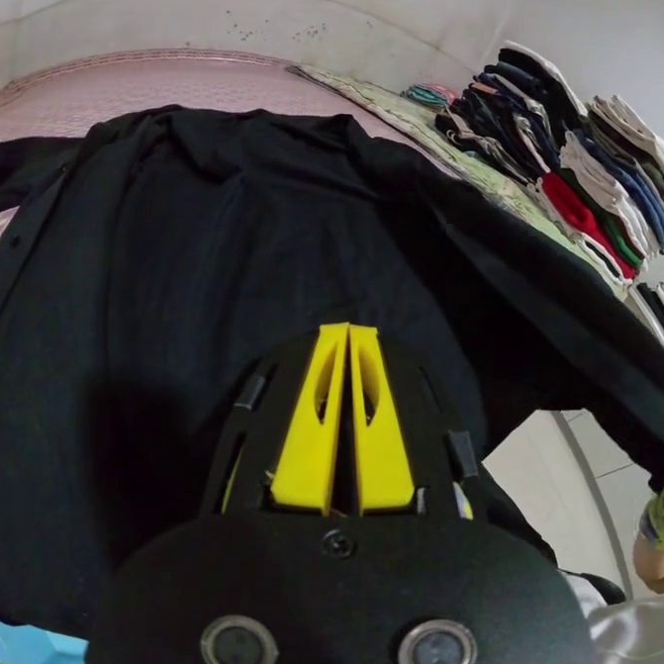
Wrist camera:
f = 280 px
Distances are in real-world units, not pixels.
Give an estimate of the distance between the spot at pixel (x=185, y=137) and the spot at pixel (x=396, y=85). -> 193.9 cm.
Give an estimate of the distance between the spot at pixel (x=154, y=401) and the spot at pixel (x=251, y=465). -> 7.7 cm.
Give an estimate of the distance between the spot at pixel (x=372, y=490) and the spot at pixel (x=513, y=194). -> 77.4 cm.
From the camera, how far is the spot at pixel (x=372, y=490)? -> 6.2 cm.
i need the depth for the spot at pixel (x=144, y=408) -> 10.9 cm.
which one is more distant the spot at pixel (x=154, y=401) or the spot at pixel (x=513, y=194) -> The spot at pixel (x=513, y=194).
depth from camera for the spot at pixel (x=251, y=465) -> 6.7 cm.
